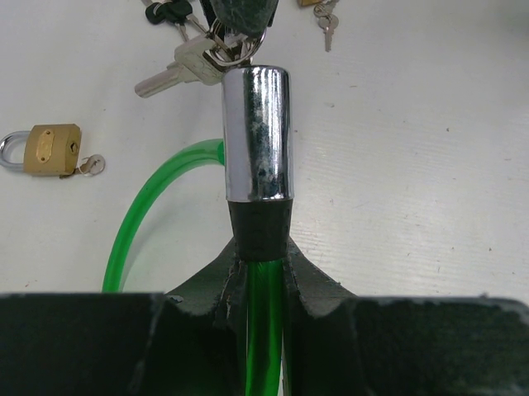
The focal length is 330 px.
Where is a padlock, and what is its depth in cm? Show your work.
Location: (52, 144)
Edges: (40, 125), (40, 175)
Span in pixels = 175 − 125 = 50 px
Physical span ≈ 4.7 cm
Distance from the camera = focal length × physical span ÷ span in pixels = 330 × 4.7 ÷ 50 = 31.0 cm
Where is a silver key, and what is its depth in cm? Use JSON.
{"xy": [329, 22], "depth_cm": 32.7}
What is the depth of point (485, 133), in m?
0.287
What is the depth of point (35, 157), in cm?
28.5
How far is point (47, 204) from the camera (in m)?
0.289
